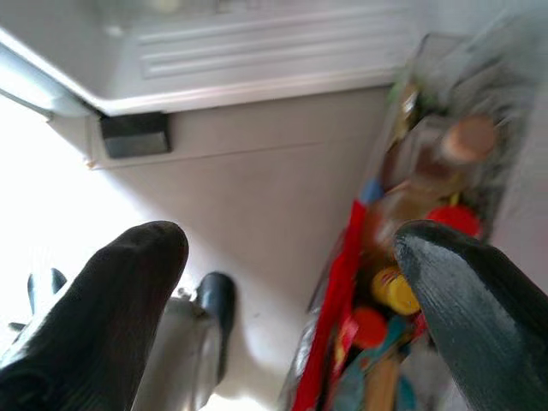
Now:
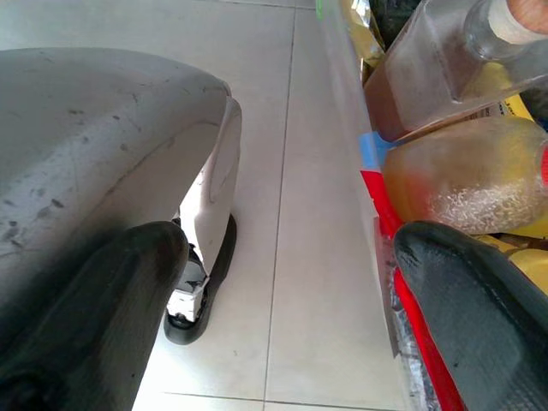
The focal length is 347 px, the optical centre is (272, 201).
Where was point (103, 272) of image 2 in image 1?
on the gripper
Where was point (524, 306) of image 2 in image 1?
on the gripper
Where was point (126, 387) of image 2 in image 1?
on the gripper
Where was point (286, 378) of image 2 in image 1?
out of view
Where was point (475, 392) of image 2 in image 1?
on the gripper
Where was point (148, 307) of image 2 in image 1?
on the gripper
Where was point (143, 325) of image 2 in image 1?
on the gripper
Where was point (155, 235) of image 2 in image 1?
on the gripper
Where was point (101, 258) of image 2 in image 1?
on the gripper
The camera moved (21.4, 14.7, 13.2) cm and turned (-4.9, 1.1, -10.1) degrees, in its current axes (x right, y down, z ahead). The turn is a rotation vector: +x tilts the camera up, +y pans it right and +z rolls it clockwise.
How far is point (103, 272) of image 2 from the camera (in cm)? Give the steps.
In image 1: it moves with the camera, so can't triangulate
Depth by eye ≈ 6.6 cm
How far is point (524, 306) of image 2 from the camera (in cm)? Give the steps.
In image 1: it moves with the camera, so can't triangulate
Depth by eye ≈ 6.0 cm
